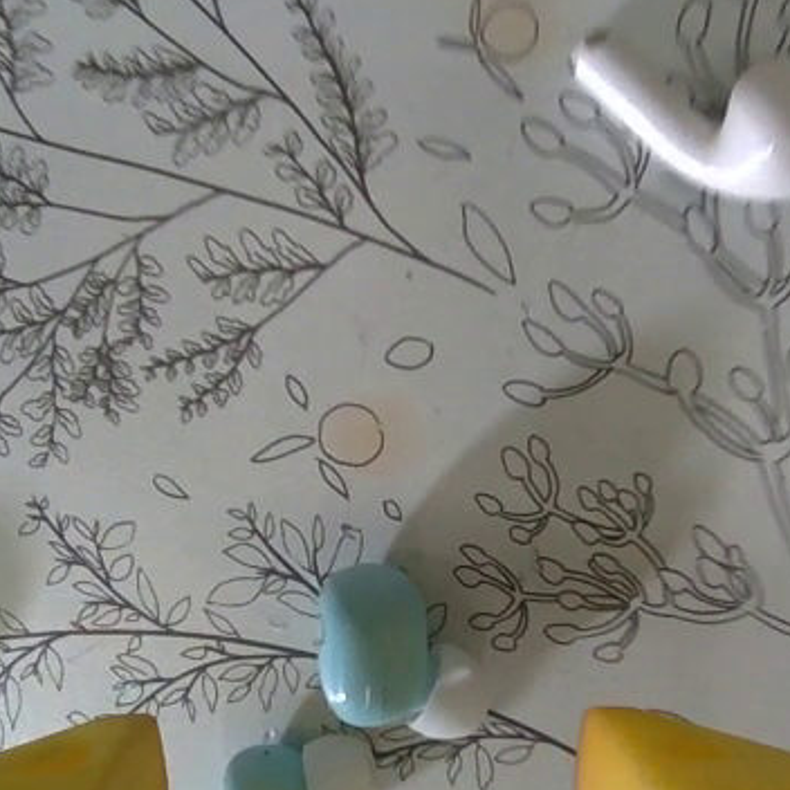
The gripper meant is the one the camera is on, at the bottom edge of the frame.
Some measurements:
gripper lateral delta to the white earbud at [786, 140] (centimeters) = right by 4.4
the white earbud at [786, 140] height off gripper centerline, wrist view (centimeters) = up by 6.0
TCP approach distance the white earbud at [786, 140] (centimeters) = 2.6
